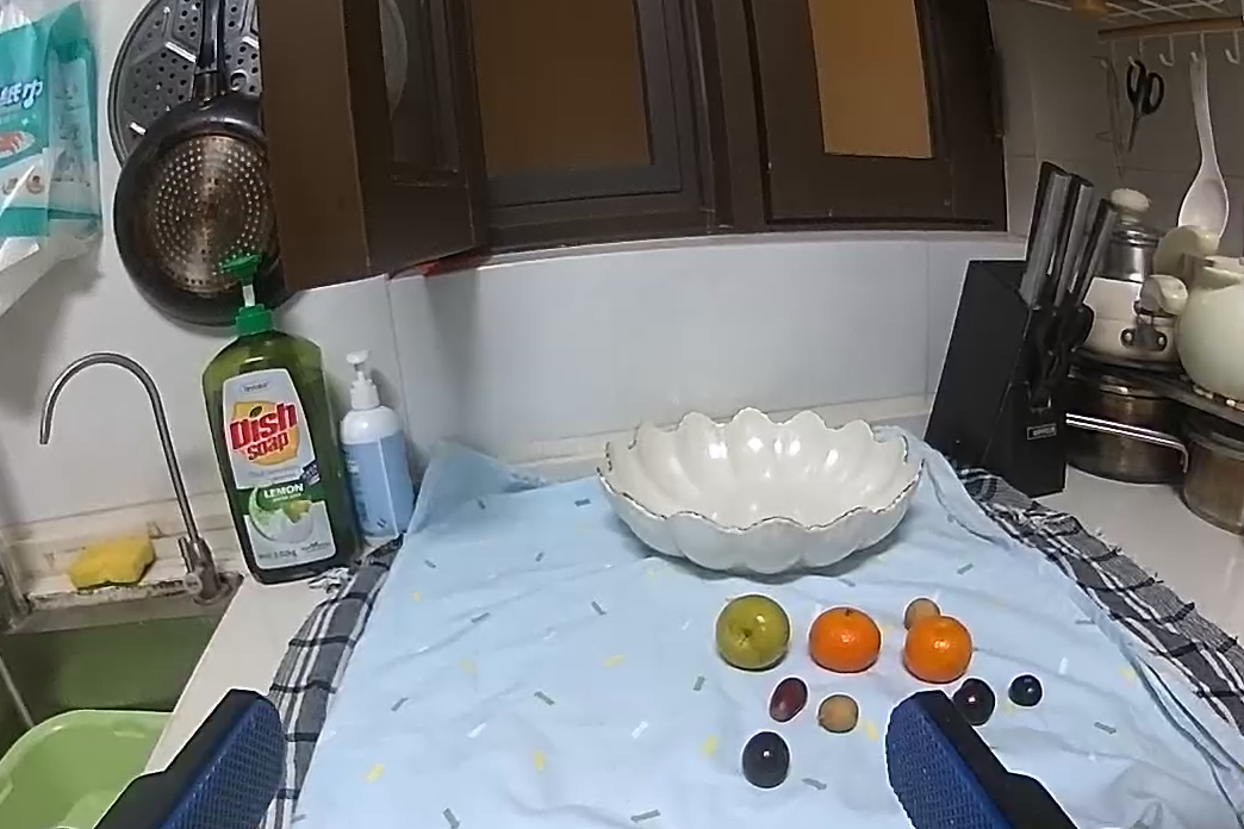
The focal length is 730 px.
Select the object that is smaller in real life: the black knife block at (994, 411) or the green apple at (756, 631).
The green apple
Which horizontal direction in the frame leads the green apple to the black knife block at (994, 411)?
Right
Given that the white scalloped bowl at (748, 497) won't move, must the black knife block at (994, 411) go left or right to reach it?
Left
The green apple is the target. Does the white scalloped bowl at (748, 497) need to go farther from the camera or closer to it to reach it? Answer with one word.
Closer
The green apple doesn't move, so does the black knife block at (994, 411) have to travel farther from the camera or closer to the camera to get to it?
Closer
